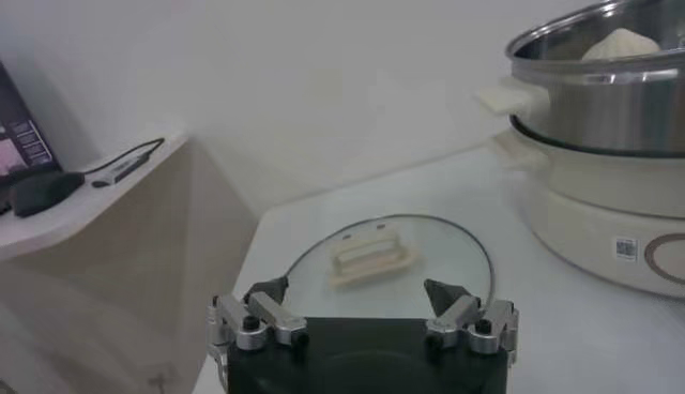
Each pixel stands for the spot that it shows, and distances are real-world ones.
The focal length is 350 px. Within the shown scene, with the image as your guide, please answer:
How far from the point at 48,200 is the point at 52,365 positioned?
768 mm

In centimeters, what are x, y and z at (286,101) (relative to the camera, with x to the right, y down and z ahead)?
(-10.6, -17.7, 64.2)

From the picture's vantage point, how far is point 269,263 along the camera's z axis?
564mm

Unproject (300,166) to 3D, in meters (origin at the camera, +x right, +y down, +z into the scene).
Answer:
(-0.088, -0.064, 0.702)

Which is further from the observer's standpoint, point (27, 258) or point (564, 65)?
point (27, 258)

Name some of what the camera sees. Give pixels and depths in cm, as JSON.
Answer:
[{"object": "cover", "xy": [396, 257], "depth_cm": 42.4}]

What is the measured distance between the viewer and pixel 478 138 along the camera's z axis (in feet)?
2.189

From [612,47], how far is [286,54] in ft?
1.506

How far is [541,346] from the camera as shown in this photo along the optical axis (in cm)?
31.6

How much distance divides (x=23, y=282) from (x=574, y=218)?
114.0 cm

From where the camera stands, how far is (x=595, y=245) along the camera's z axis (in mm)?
328

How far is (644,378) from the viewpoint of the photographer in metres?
0.271

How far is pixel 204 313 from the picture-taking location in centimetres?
89.1

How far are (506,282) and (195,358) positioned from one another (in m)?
0.906

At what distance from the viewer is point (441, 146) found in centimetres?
67.5

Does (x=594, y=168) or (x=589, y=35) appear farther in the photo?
(x=589, y=35)

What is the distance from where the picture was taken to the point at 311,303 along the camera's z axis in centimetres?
45.4

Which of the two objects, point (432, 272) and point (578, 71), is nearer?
point (578, 71)
